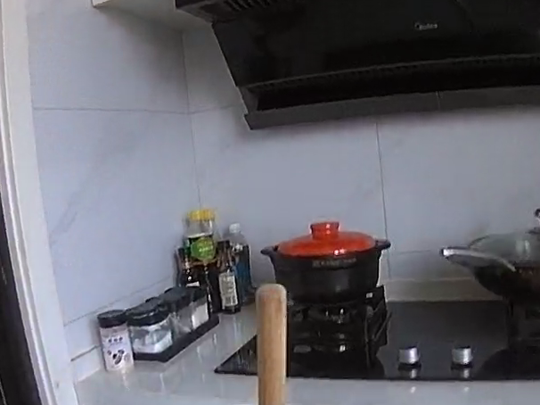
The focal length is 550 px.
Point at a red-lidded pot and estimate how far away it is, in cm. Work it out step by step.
Location: (328, 265)
Edge pixels: (313, 223), (351, 298)
Size in the image = sqrt((351 - 313)**2 + (298 - 223)**2) = 84 px
True size ~ 16.2 cm
Depth = focal length * true size / size in the image = 550 * 16.2 / 84 = 106.1 cm
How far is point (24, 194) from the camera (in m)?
0.850
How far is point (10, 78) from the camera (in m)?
0.806
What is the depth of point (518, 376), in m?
0.769
